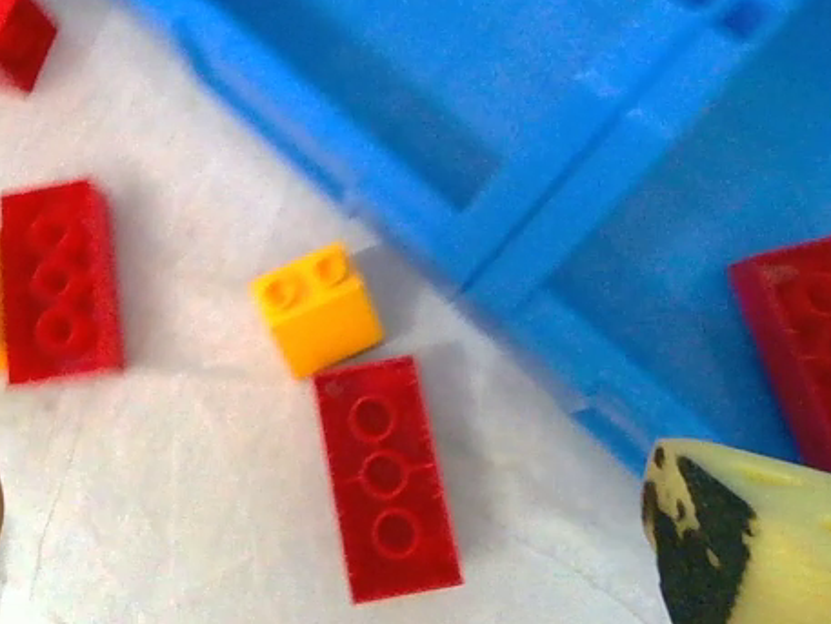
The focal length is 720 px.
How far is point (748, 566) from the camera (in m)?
0.073
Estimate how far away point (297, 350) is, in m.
0.220
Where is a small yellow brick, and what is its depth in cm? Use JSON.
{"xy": [317, 310], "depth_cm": 21.4}
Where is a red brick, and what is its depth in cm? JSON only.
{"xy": [390, 481], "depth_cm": 20.5}
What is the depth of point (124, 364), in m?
0.235
